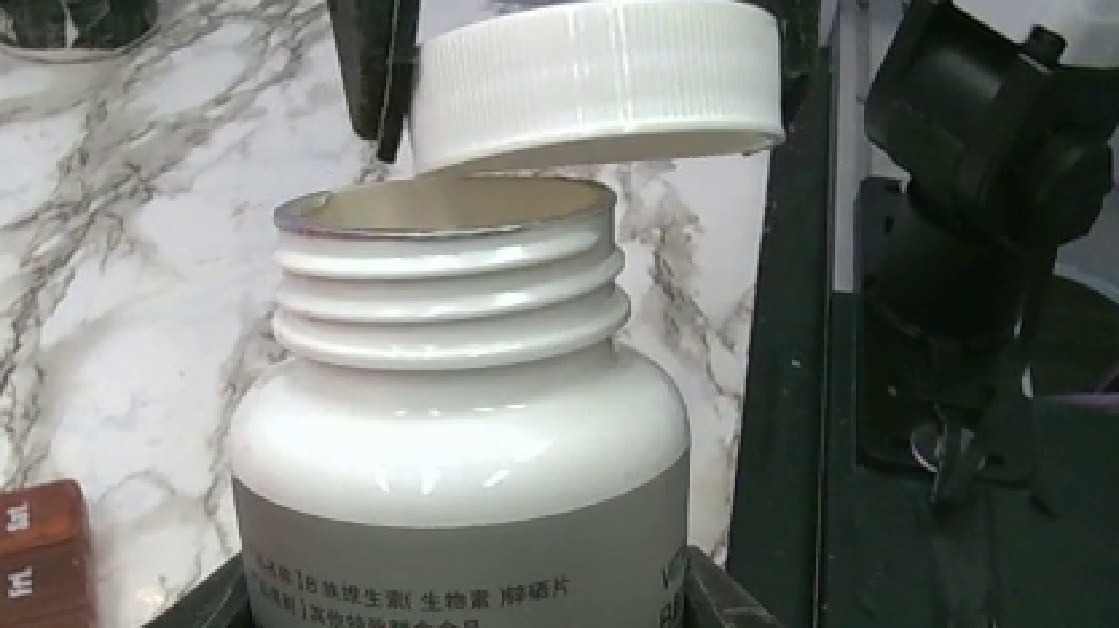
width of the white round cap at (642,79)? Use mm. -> 14 millimetres
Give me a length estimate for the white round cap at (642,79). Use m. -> 0.035 metres
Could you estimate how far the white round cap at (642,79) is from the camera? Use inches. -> 3.6 inches
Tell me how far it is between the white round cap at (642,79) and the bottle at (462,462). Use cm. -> 3.7 centimetres
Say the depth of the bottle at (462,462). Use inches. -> 3.7 inches
